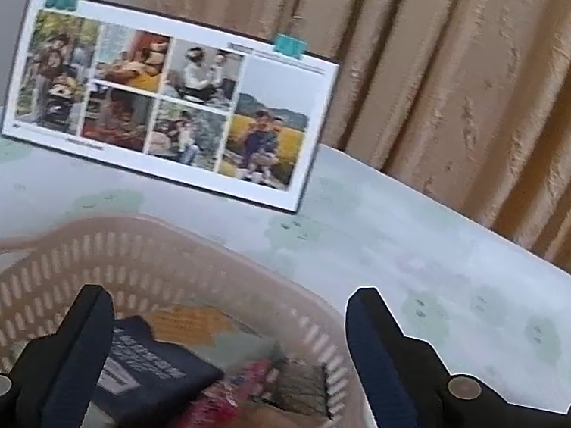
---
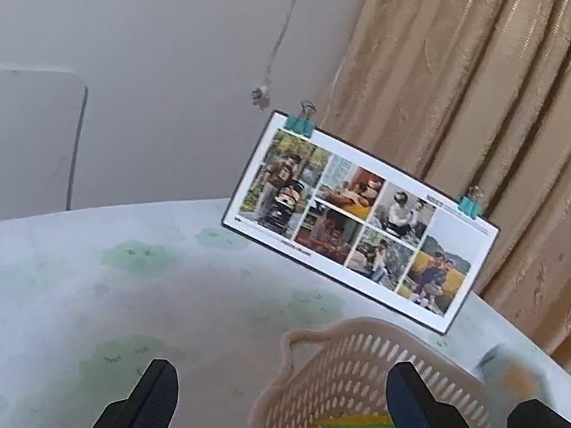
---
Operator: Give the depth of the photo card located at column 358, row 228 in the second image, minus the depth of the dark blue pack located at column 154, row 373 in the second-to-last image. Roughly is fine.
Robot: 24cm
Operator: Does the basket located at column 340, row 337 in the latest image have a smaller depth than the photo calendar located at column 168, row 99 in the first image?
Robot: yes
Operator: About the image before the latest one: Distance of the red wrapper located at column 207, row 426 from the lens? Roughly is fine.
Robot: 14cm
